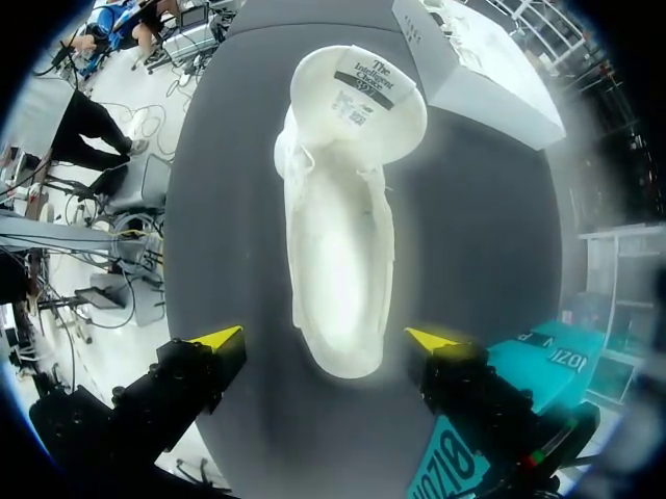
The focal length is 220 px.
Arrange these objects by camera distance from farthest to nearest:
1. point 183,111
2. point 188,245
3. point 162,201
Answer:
1. point 183,111
2. point 162,201
3. point 188,245

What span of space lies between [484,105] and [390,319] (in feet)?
1.101

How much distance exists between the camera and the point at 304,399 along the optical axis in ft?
0.758

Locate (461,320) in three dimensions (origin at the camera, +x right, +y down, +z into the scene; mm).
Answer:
(179, 93, 241)

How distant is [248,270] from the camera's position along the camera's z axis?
234mm

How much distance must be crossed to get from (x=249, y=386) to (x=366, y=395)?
0.494 ft

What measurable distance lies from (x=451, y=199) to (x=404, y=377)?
23.8 centimetres

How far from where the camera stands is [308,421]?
0.755 ft

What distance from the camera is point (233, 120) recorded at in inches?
9.38

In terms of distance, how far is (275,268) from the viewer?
235mm

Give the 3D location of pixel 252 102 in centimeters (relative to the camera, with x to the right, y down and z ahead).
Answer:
(-10.2, -20.4, 24.0)

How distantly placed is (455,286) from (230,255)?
275 mm

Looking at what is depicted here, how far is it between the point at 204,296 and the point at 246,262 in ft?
0.232

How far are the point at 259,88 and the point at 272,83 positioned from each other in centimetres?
1.9

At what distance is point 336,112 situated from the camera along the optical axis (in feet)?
0.388

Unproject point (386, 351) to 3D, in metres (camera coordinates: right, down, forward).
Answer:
(0.072, 0.121, 0.236)

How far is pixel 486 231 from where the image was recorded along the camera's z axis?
9.66 inches

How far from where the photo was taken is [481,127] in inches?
9.87

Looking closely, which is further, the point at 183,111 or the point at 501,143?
the point at 183,111

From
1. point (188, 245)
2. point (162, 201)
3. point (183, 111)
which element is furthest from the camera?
point (183, 111)

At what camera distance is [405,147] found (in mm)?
105

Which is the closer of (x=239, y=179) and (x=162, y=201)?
(x=239, y=179)
